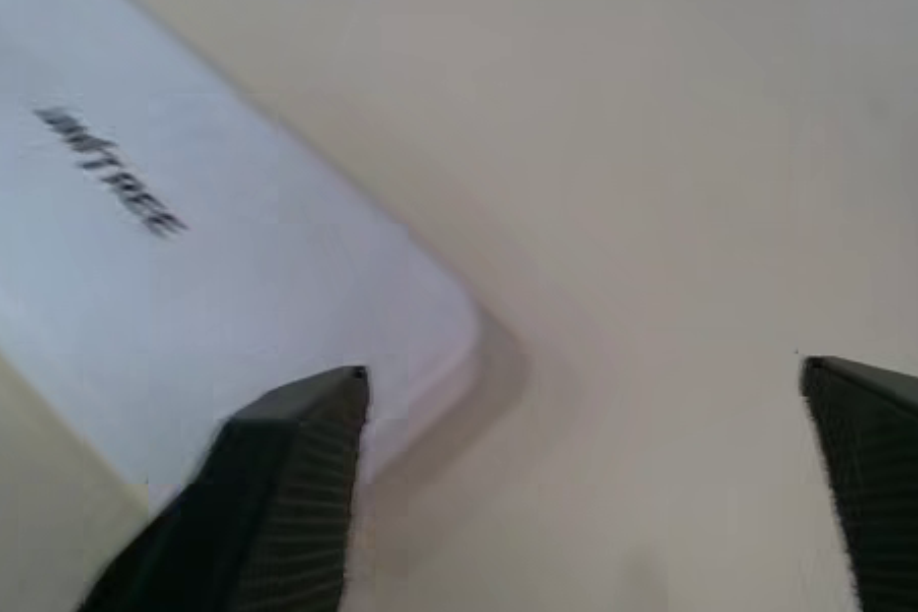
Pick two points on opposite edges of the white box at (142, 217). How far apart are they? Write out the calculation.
Real size ≈ 8.1 cm
Opposite edges: (8, 356), (249, 109)
Size in the image = sqrt((249 - 8)^2 + (356 - 109)^2) = 345 px
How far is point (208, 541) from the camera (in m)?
0.06
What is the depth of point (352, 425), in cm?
9.6
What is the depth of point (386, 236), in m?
0.19
